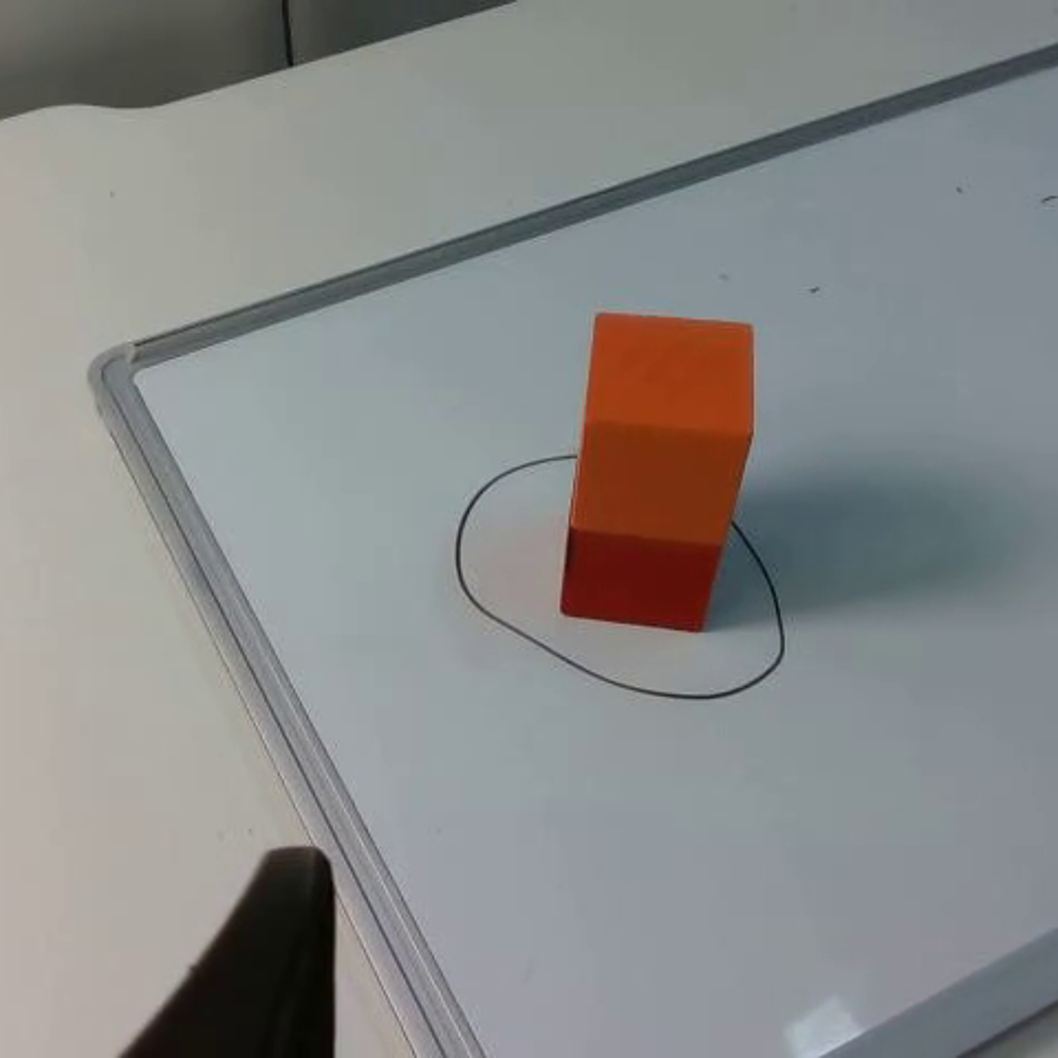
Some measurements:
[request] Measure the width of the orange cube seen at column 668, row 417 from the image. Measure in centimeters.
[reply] ~4.8 centimeters
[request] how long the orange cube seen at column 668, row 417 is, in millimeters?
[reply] ~107 millimeters
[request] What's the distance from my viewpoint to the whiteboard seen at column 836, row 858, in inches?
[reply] ~16.3 inches
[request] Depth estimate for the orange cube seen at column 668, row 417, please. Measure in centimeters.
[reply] ~40.0 centimeters
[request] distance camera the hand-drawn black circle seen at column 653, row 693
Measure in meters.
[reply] ~0.455 meters
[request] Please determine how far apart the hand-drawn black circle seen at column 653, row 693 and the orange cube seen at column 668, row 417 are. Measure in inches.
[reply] ~4.1 inches
